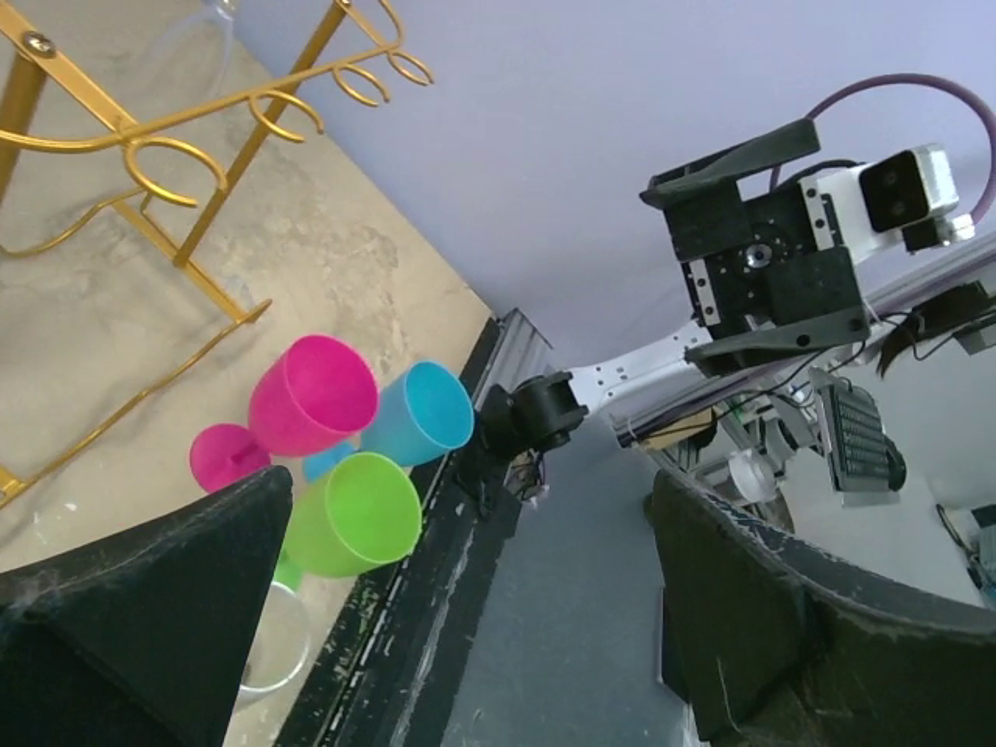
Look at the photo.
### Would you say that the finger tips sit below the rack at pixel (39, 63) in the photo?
Yes.

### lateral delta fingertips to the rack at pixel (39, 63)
15.5 centimeters left.

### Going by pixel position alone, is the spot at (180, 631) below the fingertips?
Yes.

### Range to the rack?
Around 21.2 centimeters.

